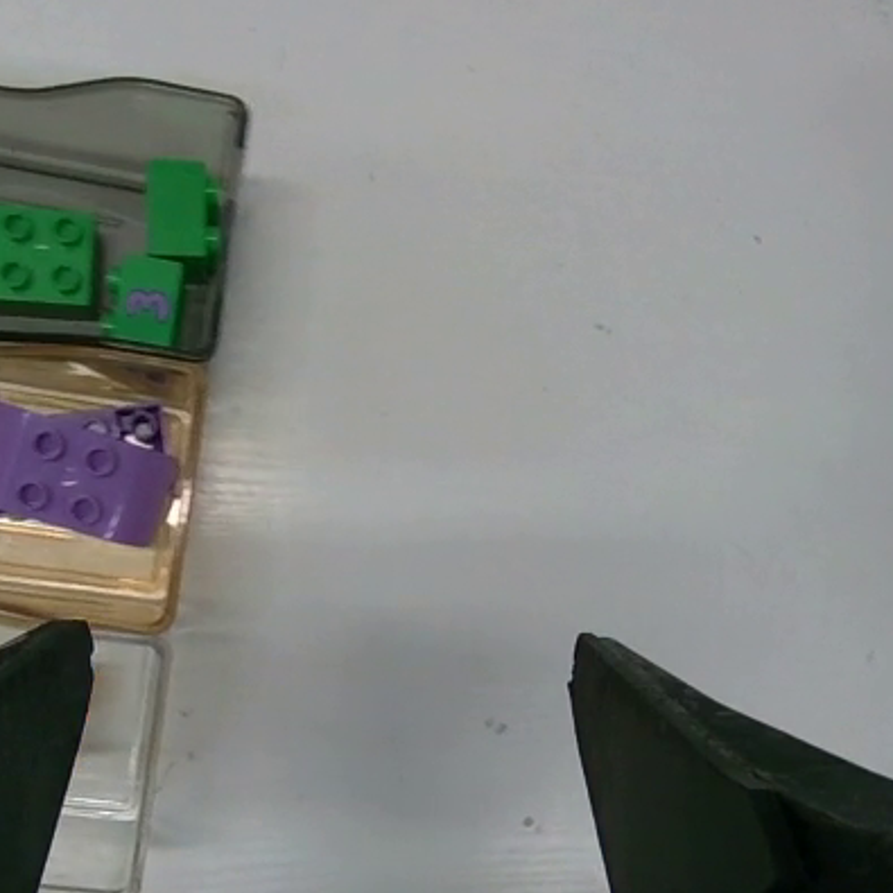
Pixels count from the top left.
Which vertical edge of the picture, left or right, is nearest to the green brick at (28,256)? left
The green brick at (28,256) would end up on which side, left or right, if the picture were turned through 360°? left
